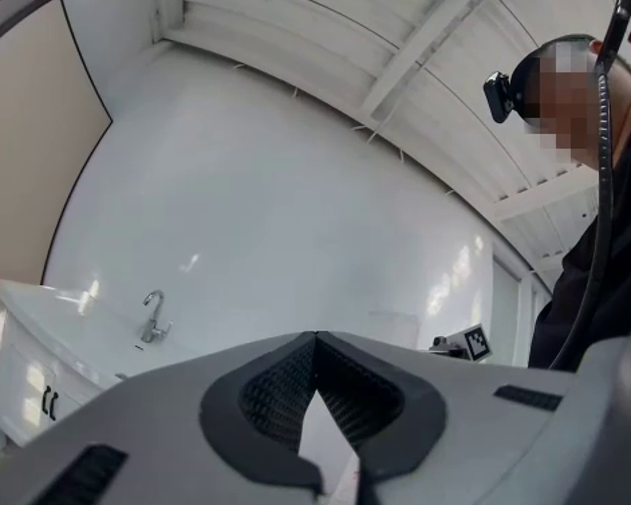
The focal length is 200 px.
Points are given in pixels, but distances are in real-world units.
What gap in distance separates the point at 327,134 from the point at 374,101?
45.3 centimetres

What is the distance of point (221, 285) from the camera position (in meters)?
1.004

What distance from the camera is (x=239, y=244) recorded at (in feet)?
3.528

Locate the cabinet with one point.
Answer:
(26, 355)

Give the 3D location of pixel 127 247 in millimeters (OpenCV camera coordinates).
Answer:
(-996, -8, 847)

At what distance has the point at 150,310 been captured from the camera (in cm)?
84.2

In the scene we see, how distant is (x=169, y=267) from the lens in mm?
919

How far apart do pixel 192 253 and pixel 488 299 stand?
2.779m

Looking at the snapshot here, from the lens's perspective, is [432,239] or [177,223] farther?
[432,239]

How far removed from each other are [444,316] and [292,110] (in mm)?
2125

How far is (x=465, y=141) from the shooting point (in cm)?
144.6

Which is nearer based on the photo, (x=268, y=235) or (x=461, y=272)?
(x=268, y=235)

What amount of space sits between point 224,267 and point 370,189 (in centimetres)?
117.7

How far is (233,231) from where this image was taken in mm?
1077

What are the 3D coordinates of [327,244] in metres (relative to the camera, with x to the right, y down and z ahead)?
(0.076, -0.050, 1.270)

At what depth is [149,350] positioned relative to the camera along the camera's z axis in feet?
2.614

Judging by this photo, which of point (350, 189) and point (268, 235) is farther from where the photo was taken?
point (350, 189)

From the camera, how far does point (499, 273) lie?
7.616 ft
